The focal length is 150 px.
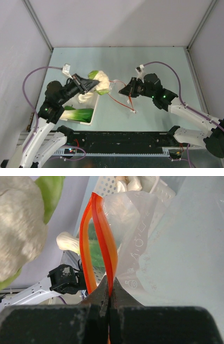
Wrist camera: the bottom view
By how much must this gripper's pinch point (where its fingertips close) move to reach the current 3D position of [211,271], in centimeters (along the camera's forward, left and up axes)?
(11.9, -18.0, -0.3)

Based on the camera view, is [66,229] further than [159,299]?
Yes

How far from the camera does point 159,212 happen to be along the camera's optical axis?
357 millimetres

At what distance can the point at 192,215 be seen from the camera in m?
0.30

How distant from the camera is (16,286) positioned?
0.73 meters

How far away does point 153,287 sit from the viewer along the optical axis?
1.183ft

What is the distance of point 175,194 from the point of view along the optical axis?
33.1cm

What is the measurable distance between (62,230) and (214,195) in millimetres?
619

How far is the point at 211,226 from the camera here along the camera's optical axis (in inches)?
10.73

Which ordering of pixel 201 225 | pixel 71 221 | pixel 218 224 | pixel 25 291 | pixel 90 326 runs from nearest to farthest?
pixel 90 326 < pixel 218 224 < pixel 201 225 < pixel 25 291 < pixel 71 221

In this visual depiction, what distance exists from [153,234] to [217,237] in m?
0.14

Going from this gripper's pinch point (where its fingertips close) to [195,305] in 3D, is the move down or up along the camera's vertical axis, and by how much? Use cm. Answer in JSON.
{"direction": "down", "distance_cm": 6.8}

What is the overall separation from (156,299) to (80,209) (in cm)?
52.8

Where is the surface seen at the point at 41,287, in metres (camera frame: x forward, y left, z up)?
(0.459, 0.216, -0.083)

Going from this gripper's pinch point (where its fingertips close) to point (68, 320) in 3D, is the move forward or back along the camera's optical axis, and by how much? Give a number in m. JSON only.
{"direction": "back", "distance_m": 0.117}

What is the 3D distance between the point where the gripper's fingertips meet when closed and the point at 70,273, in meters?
0.35

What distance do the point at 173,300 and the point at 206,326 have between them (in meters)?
0.32

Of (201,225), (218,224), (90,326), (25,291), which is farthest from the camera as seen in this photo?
(25,291)

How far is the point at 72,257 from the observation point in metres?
0.70

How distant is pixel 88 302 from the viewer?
0.08 meters

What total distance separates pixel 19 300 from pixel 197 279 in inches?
19.58

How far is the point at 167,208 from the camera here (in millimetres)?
344

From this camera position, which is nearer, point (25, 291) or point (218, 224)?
point (218, 224)

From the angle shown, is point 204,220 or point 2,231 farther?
point 204,220

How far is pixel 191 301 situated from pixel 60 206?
0.62 meters

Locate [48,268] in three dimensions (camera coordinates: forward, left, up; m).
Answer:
(0.789, 0.338, -0.045)

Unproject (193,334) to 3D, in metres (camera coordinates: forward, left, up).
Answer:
(0.031, -0.017, -0.015)
